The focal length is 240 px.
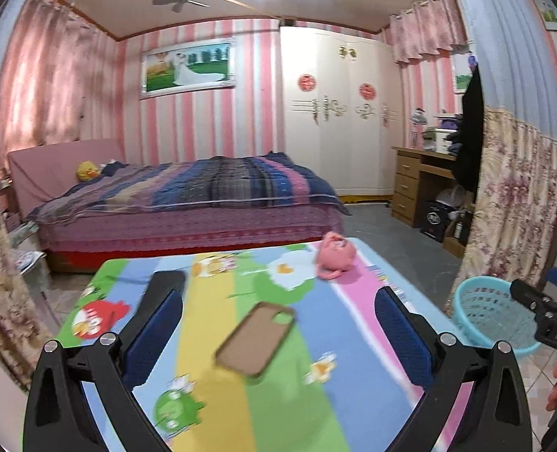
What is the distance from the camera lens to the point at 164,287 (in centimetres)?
41.4

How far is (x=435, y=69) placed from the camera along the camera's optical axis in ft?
5.679

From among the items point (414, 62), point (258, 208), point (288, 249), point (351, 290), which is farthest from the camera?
point (414, 62)

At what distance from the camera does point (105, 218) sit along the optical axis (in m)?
1.073

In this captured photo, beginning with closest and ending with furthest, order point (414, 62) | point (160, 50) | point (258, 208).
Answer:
point (258, 208) → point (414, 62) → point (160, 50)

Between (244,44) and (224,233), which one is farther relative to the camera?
(244,44)

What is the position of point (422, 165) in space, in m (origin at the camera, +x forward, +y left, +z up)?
(1.748, -1.266, 0.529)

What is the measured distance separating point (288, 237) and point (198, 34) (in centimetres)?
304.3

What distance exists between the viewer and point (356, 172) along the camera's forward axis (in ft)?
8.776

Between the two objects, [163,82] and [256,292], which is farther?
[163,82]

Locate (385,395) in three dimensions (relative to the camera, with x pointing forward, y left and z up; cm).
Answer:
(21.6, -13.5, -21.3)

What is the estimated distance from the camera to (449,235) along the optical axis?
1.552m

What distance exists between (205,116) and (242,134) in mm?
555

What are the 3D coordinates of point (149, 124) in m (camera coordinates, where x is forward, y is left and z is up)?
(2.620, 1.734, 1.360)

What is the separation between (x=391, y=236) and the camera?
1836mm

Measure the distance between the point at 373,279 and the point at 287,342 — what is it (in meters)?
0.238

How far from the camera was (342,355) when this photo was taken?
0.291 metres

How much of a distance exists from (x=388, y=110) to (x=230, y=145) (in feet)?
6.853

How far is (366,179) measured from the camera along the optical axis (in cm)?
271.9

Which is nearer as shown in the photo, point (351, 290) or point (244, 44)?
point (351, 290)

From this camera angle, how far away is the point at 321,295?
0.426 meters

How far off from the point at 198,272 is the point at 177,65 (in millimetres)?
3148

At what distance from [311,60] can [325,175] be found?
53.94 inches
